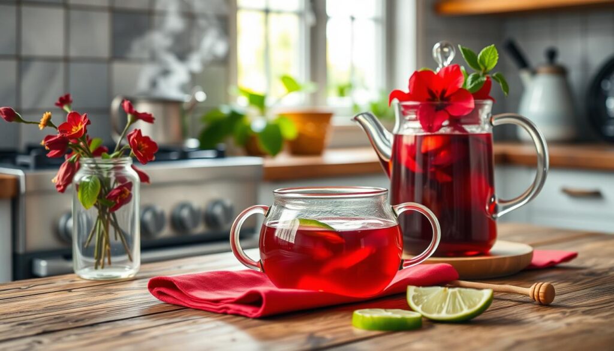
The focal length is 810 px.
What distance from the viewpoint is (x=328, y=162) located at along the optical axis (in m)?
2.45

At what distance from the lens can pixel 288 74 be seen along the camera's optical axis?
312 cm

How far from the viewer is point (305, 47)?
126 inches

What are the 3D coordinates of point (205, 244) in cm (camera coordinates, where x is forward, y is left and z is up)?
(213, 27, -18)

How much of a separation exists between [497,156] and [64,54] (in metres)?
1.50

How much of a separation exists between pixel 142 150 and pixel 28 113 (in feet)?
5.05

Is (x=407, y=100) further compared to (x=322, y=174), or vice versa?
(x=322, y=174)

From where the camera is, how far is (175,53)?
2.68 meters

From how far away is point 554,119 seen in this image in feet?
10.4

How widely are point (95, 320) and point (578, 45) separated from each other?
2966 millimetres

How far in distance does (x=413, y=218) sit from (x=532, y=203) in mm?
1865

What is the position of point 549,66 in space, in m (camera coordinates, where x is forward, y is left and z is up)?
(3.13, -0.94, 0.42)

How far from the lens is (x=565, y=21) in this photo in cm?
340

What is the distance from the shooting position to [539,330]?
0.77 metres

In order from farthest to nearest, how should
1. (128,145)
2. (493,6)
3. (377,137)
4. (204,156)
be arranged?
(493,6), (204,156), (377,137), (128,145)

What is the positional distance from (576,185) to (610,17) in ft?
3.07

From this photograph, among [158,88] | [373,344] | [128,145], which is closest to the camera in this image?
[373,344]

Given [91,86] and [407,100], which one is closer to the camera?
[407,100]

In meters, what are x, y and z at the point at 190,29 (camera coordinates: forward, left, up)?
(2.71, 0.39, 0.49)

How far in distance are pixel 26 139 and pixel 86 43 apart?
1.14 feet

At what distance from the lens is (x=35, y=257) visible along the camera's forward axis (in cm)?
184

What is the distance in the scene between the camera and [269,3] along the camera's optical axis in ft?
10.2

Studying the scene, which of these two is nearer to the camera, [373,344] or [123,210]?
[373,344]
